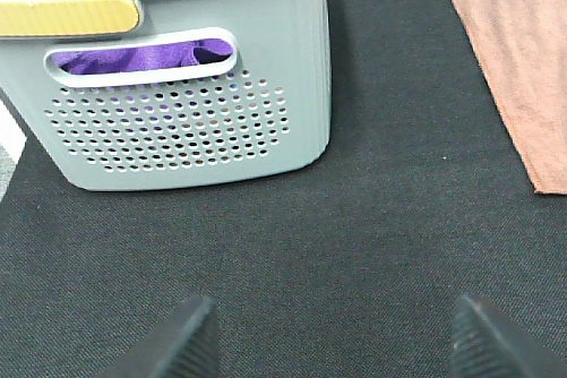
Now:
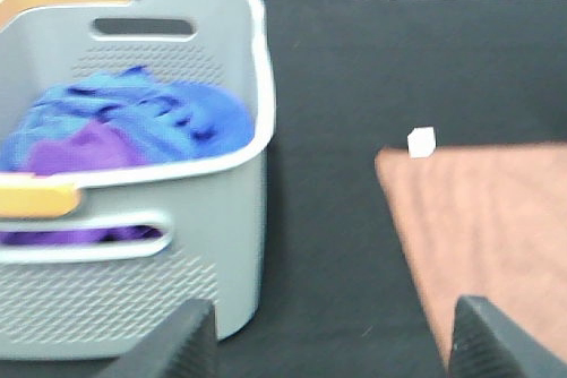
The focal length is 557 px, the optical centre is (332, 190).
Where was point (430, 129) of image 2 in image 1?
out of view
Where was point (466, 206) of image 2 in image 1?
[552, 28]
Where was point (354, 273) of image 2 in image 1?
[430, 102]
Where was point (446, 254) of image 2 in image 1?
[530, 78]
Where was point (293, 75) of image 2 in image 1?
out of view
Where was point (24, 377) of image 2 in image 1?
[118, 207]
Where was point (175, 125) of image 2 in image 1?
out of view
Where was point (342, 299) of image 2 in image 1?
[418, 128]
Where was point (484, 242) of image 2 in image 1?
out of view
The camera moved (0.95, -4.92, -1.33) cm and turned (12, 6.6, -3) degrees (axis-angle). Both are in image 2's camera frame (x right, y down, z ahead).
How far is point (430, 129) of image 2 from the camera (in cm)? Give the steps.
Match in image 1: out of view, so can't triangulate
Depth by eye ≈ 77.5 cm
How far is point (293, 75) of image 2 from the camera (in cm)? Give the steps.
Match in image 1: out of view, so can't triangulate
Depth by eye ≈ 87.9 cm
